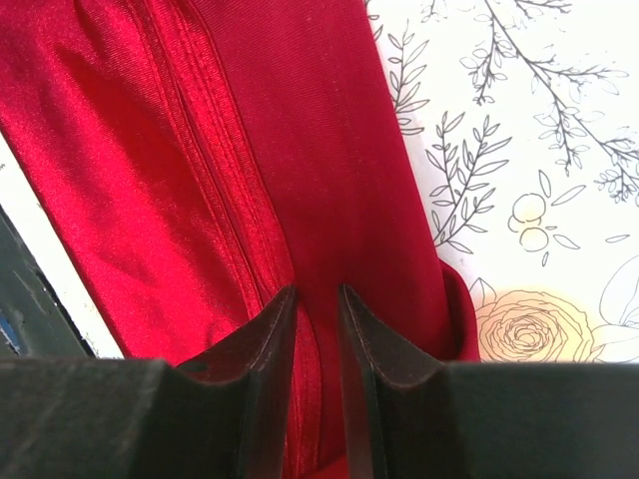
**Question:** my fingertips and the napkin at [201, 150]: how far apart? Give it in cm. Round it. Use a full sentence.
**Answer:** The distance from the fingertips to the napkin at [201, 150] is 7cm.

